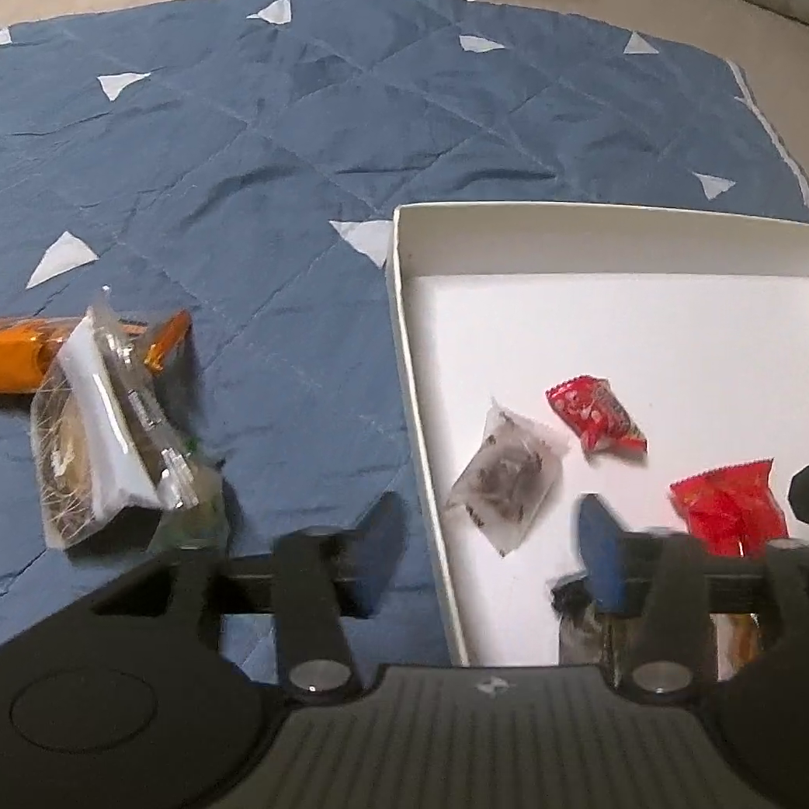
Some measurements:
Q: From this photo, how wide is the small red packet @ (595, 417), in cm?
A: 2.7 cm.
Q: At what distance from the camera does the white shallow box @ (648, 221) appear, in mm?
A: 307 mm.
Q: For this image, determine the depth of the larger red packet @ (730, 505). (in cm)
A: 25.1 cm.
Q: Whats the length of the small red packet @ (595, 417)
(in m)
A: 0.048 m.
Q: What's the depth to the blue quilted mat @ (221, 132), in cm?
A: 31.3 cm.
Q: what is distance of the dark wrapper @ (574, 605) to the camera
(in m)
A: 0.212 m.
